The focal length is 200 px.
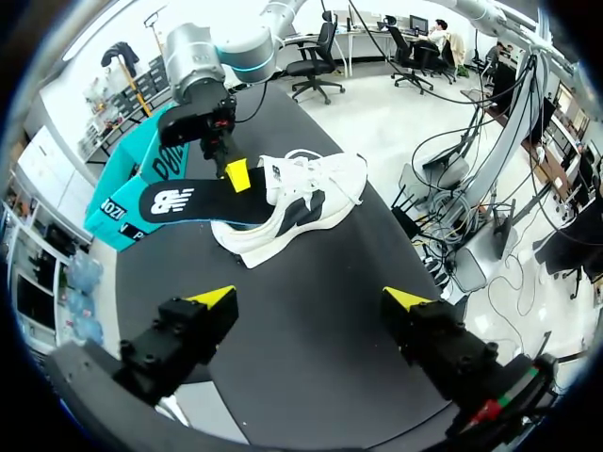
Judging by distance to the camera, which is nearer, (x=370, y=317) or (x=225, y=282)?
(x=370, y=317)

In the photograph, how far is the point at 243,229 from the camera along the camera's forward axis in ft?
0.91

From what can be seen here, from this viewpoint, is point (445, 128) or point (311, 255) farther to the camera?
point (445, 128)

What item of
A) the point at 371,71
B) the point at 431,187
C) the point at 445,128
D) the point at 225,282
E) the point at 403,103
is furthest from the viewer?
the point at 371,71

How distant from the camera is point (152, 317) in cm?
29.0

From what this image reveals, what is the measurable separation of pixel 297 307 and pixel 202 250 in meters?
0.22

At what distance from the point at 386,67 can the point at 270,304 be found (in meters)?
4.07

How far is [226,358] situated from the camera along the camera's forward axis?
249 millimetres

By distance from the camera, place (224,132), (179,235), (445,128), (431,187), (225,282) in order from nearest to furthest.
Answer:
(224,132)
(225,282)
(179,235)
(431,187)
(445,128)

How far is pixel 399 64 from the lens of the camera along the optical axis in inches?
72.69

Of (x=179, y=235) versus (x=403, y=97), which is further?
(x=403, y=97)

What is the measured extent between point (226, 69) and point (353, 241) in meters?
3.33

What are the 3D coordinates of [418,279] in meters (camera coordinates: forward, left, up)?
(0.276, -0.183, -0.094)

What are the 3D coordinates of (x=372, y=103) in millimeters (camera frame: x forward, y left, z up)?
(1876, -754, 1343)

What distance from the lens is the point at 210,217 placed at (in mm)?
231

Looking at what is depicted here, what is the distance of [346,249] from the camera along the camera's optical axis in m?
0.32

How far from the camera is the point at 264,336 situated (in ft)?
0.87

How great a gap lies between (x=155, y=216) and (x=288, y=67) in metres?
2.37

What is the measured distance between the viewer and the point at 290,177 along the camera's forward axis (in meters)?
0.28

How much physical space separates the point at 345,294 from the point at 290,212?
0.487 ft

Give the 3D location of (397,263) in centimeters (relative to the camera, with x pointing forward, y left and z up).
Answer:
(29.5, -14.8, -6.8)

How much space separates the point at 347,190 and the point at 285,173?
108mm

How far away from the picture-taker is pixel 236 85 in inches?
100.33
